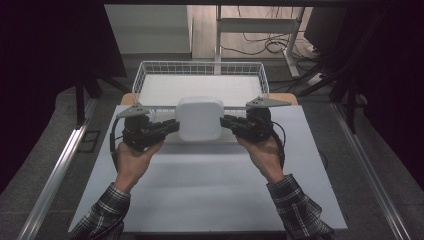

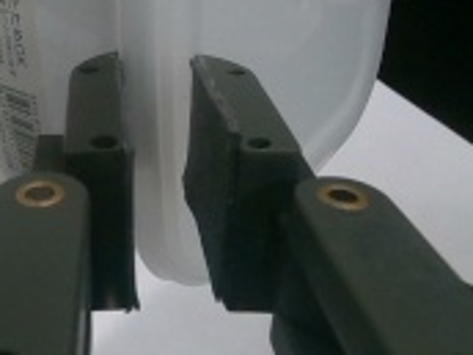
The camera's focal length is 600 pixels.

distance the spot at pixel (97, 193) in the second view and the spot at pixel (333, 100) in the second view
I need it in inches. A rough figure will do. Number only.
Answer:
5
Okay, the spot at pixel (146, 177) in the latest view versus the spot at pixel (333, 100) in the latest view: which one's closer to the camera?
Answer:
spot at pixel (146, 177) in the latest view
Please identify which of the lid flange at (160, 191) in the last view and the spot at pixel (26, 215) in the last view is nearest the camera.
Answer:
spot at pixel (26, 215) in the last view
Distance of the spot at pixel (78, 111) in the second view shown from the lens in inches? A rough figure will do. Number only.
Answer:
4
